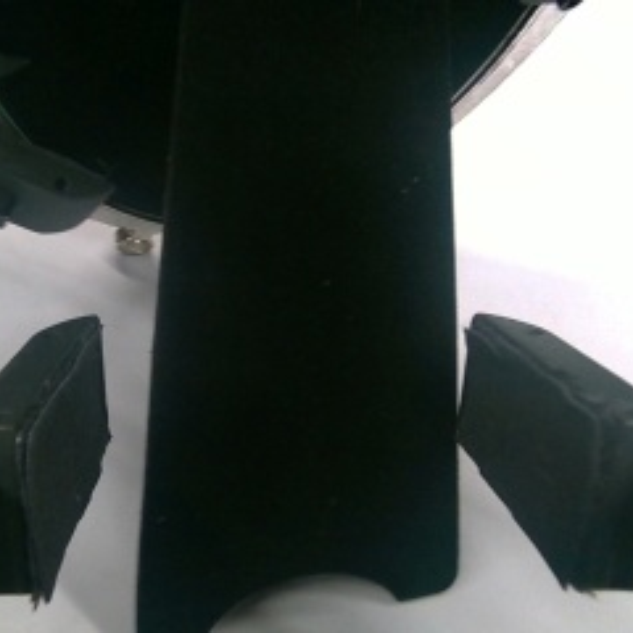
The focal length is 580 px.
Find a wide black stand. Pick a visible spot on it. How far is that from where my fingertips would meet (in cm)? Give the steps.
Where the fingertips would meet: at (279, 349), depth: about 11.2 cm
Wide black stand: at (301, 473), depth: about 11.2 cm
Forward = object depth - fingertip depth = 11.2 - 11.2 = 0.0 cm
Right of the fingertips: about 0.5 cm
Down from the fingertips: about 2.4 cm
Total distance = sqrt(forward^2 + right^2 + down^2) = sqrt(0.0^2 + 0.5^2 + 2.4^2) = 2.5 cm
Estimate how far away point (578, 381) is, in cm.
7.7
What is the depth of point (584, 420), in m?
0.073
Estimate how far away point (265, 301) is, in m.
0.105
